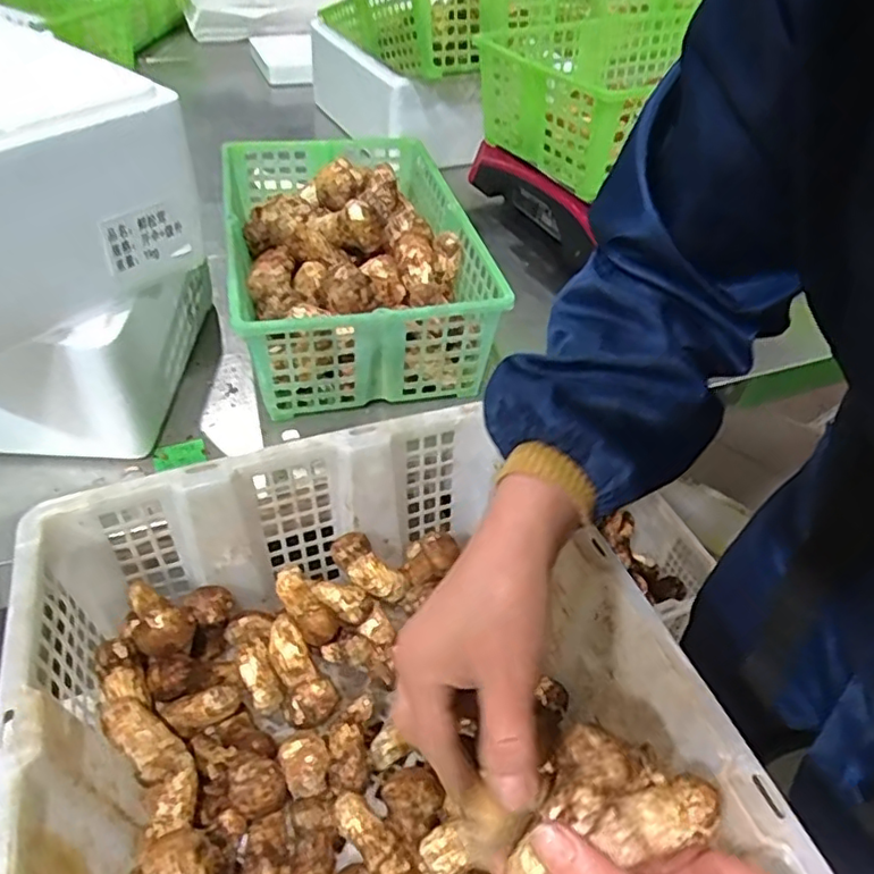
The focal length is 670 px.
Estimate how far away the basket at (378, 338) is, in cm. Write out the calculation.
Opposite edges: (227, 293), (514, 293)
Real size ≈ 26.9 cm
Apparent size = 514 − 227 = 287 px
Depth = focal length × real size / apparent size = 670 × 26.9 / 287 = 62.8 cm
